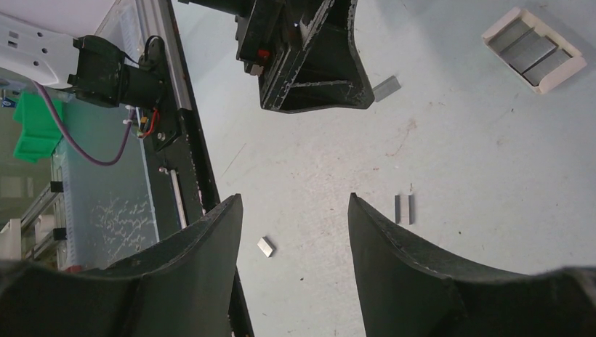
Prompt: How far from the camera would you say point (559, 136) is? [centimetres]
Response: Approximately 22.1cm.

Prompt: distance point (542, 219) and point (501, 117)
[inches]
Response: Approximately 3.2in.

